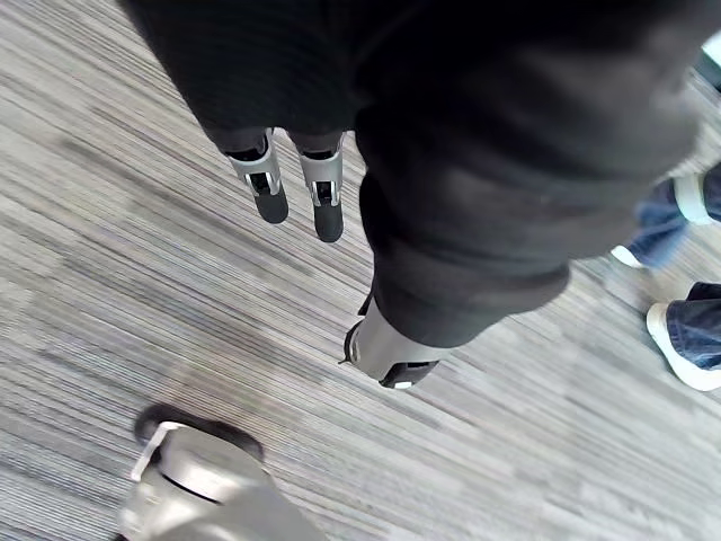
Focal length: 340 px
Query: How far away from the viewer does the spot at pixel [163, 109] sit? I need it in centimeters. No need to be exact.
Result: 53 centimeters.
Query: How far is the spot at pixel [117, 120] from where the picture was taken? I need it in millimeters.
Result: 508 millimeters.
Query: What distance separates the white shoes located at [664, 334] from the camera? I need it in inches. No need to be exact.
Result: 30 inches.
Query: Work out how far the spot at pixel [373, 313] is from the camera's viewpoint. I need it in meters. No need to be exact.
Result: 0.10 meters.
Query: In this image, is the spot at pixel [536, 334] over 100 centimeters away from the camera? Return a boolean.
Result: False
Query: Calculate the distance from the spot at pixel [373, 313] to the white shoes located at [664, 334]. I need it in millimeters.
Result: 943 millimeters.
